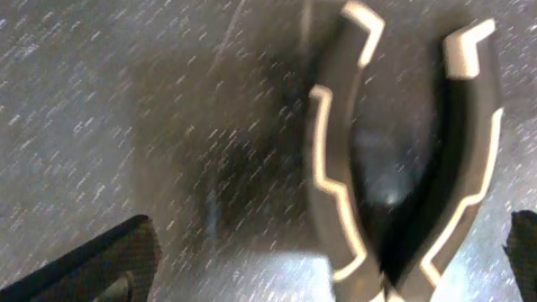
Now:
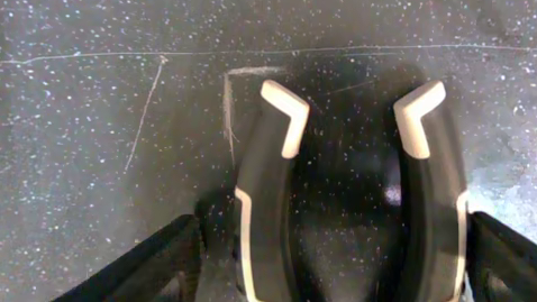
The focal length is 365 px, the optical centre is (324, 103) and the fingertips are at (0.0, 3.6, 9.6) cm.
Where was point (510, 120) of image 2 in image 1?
[536, 63]
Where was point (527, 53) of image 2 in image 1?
out of view
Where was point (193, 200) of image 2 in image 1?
[268, 101]
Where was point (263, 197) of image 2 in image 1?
[340, 95]
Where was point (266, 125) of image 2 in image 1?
[350, 35]
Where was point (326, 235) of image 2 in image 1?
[376, 144]
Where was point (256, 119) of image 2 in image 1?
[337, 32]
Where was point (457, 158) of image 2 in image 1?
[496, 83]
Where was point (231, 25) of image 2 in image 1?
out of view
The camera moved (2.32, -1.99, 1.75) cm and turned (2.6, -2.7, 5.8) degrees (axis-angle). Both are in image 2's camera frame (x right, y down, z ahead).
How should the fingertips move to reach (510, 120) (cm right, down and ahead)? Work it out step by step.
In image 1: (536, 63)
Lens distortion: small
Without the rotation = (536, 63) rotated by (-2.6, 2.7, -5.8) degrees = (554, 56)
Shift in y = 56 - 120 = -64 px
Pixels from centre = 56 - 103 = -47 px
Depth = (focal length * move down - pixels from centre * move ahead) / shift = (365 * (-1.99) - (-47) * 1.75) / (-64) = (-726.35 - (-82.25)) / (-64) = -644.1 / (-64) = 10.1 cm
Right of the camera = (x - centre x) * depth / focal length = (510 - 324) * 10.1 / 365 = 5.1 cm
Down from the camera = (y - centre y) * depth / focal length = (120 - 103) * 10.1 / 365 = 0.5 cm
Offset = (right, down, depth) - fingertips = (5.1, 0.5, 10.1) - (0.0, 3.6, 9.6) = (5.1, -3.1, 0.5) cm
Would the fingertips close on that exact spot? no
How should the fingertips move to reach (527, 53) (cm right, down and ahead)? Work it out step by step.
In image 1: out of view, so can't triangulate
Estimated depth ~ 9.9 cm
Right of the camera = (x - centre x) * depth / focal length = (527 - 324) * 9.9 / 365 = 5.5 cm
Down from the camera = (y - centre y) * depth / focal length = (53 - 103) * 9.9 / 365 = -1.4 cm
Offset = (right, down, depth) - fingertips = (5.5, -1.4, 9.9) - (0.0, 3.6, 9.6) = (5.5, -5.0, 0.3) cm
Would the fingertips close on that exact spot? no
